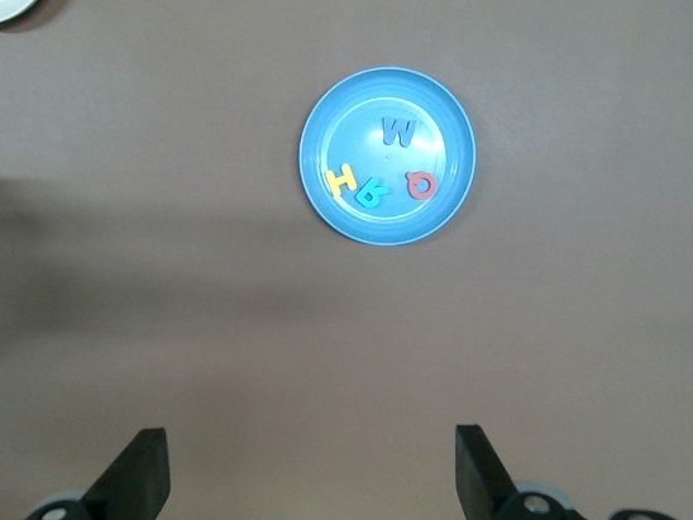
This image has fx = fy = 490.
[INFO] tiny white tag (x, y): not found
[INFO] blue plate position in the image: (444, 139)
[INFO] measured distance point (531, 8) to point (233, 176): 388 millimetres
